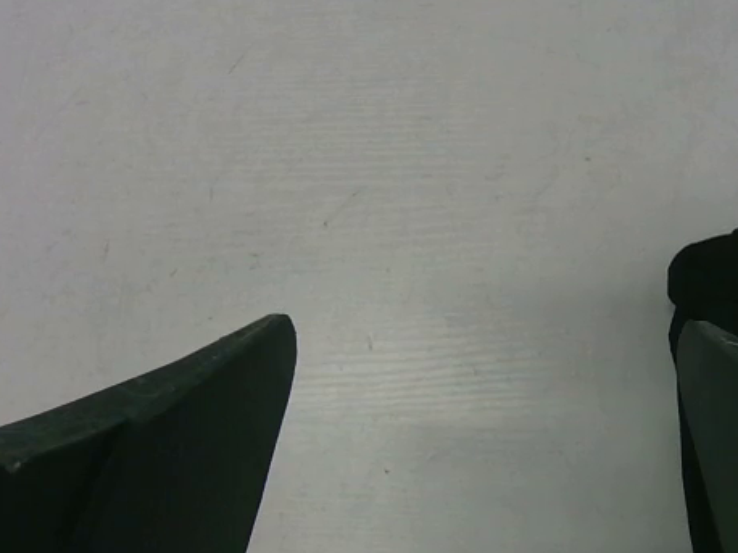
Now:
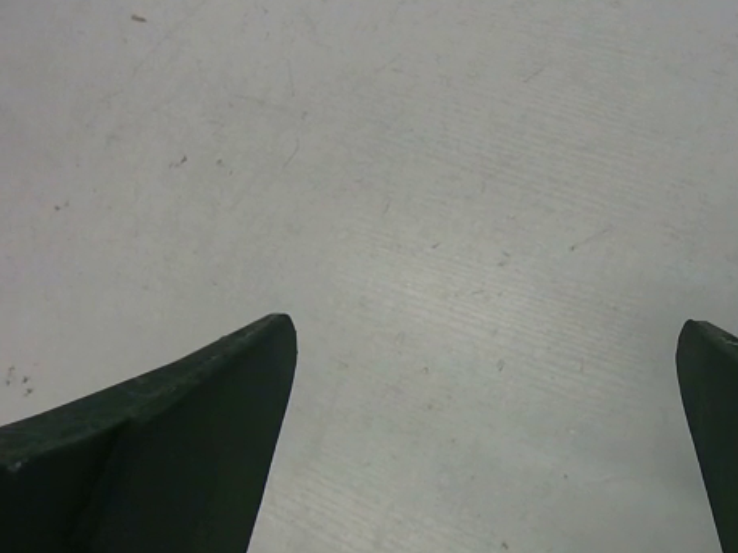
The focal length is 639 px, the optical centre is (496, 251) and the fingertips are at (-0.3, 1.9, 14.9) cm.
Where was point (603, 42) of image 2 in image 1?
[301, 10]
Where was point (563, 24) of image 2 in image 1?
[254, 5]
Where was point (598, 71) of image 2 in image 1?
[303, 39]
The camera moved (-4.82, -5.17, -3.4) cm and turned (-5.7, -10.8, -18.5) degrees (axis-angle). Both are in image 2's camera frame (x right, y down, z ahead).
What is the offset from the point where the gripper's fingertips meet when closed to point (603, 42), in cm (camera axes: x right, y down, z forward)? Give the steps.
In image 1: (301, 10)
Lens distortion: small
Without the rotation = (301, 10) rotated by (5.7, 10.8, 18.5) degrees = (516, -89)
Parallax in y = -89 - 42 = -131 px
Pixels from centre = -89 - 251 = -340 px
Depth = (focal length * move down - pixels from centre * move ahead) / parallax = (639 * (-5.17) - (-340) * (-3.4)) / (-131) = (-3303.63 - 1156) / (-131) = -4459.63 / (-131) = 34.0 cm
Right of the camera = (x - centre x) * depth / focal length = (603 - 496) * 34.0 / 639 = 5.7 cm
Down from the camera = (y - centre y) * depth / focal length = (42 - 251) * 34.0 / 639 = -11.1 cm
Offset = (right, down, depth) - fingertips = (5.7, -11.1, 34.0) - (-0.3, 1.9, 14.9) = (6.0, -13.0, 19.1) cm
Between the fingers? no
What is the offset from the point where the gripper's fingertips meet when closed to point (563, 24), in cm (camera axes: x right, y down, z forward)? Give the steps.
In image 1: (254, 5)
Lens distortion: small
Without the rotation = (254, 5) rotated by (5.7, 10.8, 18.5) degrees = (473, -105)
Parallax in y = -105 - 24 = -129 px
Pixels from centre = -105 - 251 = -356 px
Depth = (focal length * move down - pixels from centre * move ahead) / parallax = (639 * (-5.17) - (-356) * (-3.4)) / (-129) = (-3303.63 - 1210.4) / (-129) = -4514.03 / (-129) = 35.0 cm
Right of the camera = (x - centre x) * depth / focal length = (563 - 496) * 35.0 / 639 = 3.7 cm
Down from the camera = (y - centre y) * depth / focal length = (24 - 251) * 35.0 / 639 = -12.4 cm
Offset = (right, down, depth) - fingertips = (3.7, -12.4, 35.0) - (-0.3, 1.9, 14.9) = (4.0, -14.3, 20.1) cm
Between the fingers? no
